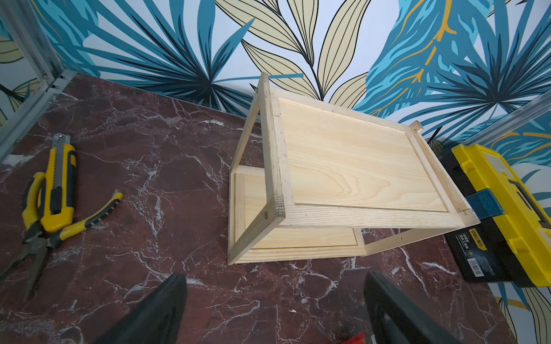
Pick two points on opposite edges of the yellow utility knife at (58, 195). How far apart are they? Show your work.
Actual size ≈ 15.4 cm
Opposite edges: (55, 231), (65, 134)
Size in pixels = √((65 − 55)² + (231 − 134)²) = 98 px
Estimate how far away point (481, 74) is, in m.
0.494
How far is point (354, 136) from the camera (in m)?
0.290
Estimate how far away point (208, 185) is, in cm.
39.2
